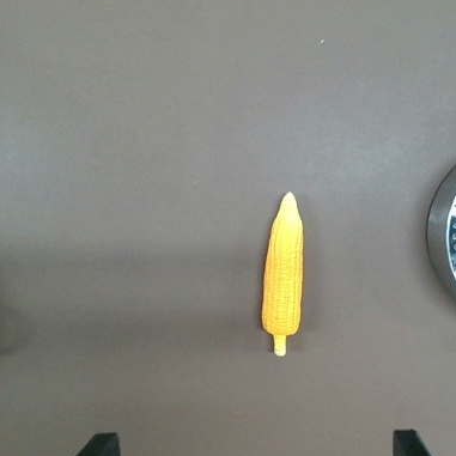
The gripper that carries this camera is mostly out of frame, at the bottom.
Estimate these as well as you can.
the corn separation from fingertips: 419 mm.
